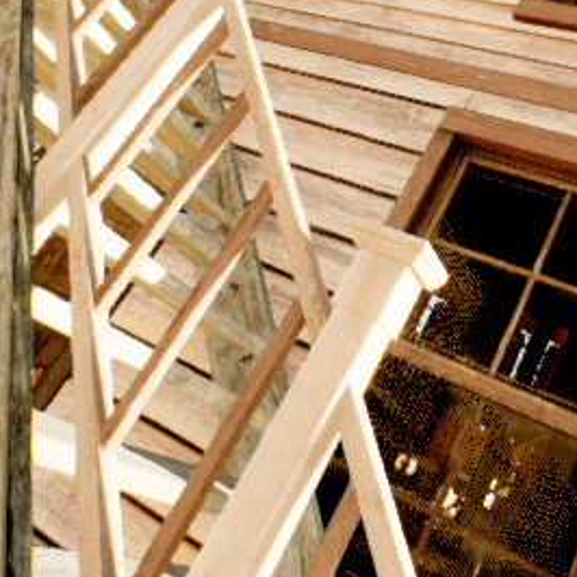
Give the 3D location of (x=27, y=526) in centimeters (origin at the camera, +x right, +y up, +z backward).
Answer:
(-44, -40, -148)

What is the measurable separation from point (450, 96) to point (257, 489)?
260 cm

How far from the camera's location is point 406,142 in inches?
134

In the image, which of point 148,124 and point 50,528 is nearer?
point 148,124

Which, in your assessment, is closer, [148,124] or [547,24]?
[148,124]

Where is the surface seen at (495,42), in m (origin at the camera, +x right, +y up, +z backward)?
(1.08, 1.30, -3.41)

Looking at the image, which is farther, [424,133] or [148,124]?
[424,133]

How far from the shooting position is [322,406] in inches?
51.8

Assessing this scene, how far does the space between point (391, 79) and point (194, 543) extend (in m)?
2.30

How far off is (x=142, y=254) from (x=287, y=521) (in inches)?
27.5

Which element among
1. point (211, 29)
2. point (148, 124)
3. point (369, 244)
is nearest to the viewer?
point (369, 244)

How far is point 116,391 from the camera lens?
11.6 ft

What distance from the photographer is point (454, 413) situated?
539 inches

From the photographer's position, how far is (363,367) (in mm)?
1357

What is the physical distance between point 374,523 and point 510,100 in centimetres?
257

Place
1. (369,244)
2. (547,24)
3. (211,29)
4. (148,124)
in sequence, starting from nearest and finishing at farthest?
1. (369,244)
2. (148,124)
3. (211,29)
4. (547,24)

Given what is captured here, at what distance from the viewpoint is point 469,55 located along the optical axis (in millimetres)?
3448

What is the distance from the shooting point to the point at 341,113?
3657mm

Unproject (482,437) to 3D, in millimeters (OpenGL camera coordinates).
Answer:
(3665, -2718, -13279)

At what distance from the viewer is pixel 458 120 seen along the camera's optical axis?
327 cm

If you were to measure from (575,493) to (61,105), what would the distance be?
2268 mm

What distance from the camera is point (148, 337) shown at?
11.8 ft

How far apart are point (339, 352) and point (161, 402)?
2191mm
